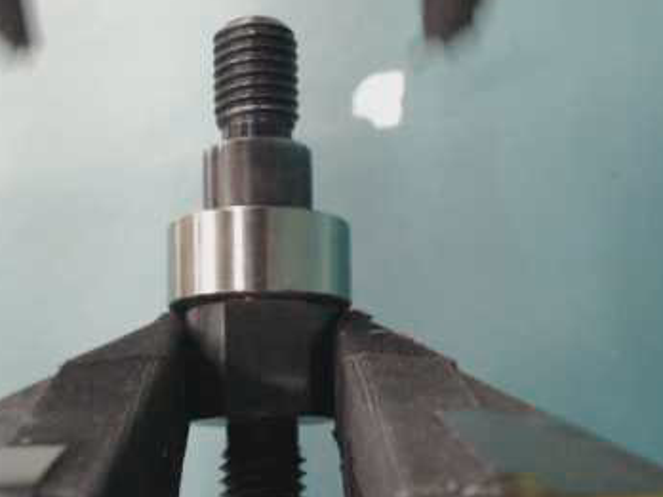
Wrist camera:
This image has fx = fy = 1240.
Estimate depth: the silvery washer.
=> 155 millimeters
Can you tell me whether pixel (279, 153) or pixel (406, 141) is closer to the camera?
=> pixel (279, 153)
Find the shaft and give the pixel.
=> (256, 82)
